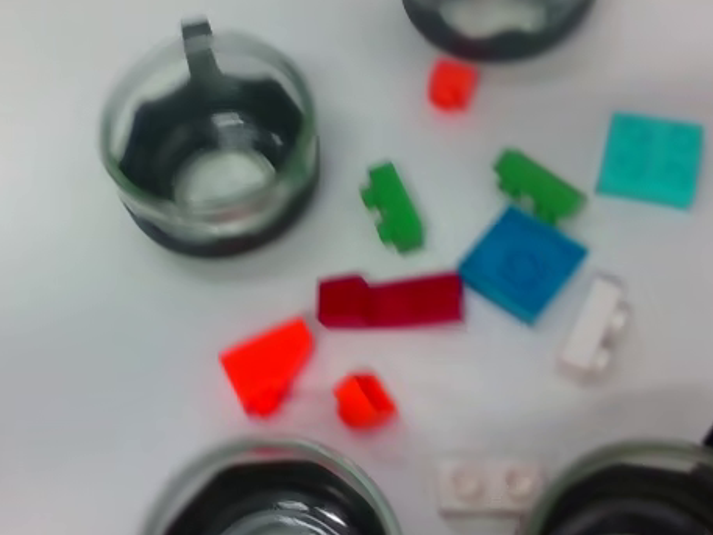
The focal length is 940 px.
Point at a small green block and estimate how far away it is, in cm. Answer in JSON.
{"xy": [386, 197], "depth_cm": 34.1}
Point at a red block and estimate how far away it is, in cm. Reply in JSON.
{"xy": [454, 80], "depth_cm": 35.7}
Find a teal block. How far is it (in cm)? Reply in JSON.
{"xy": [652, 158], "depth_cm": 33.5}
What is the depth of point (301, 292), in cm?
34.2
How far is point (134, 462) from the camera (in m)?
0.322
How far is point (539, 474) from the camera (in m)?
0.296
